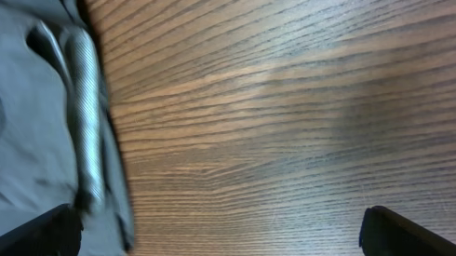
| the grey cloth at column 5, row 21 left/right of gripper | Left. |
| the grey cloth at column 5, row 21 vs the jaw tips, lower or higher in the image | Higher. |
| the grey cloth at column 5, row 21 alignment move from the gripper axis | 7.3 in to the left and 1.3 in up. |
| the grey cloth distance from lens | 10.0 in. |
